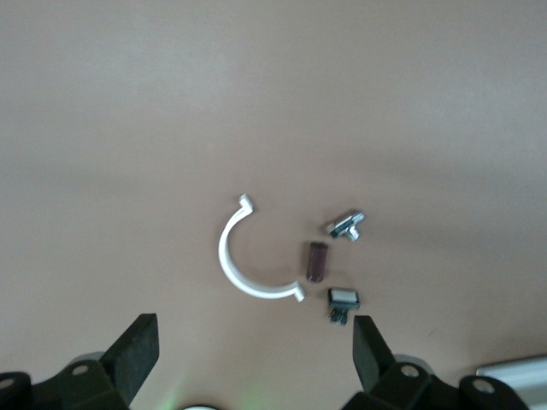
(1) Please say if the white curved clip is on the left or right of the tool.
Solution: Left.
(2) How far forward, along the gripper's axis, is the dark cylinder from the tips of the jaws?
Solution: 36 cm.
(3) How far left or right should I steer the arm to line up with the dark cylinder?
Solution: 8 cm right.
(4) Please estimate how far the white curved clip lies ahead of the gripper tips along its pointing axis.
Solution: 38 cm.
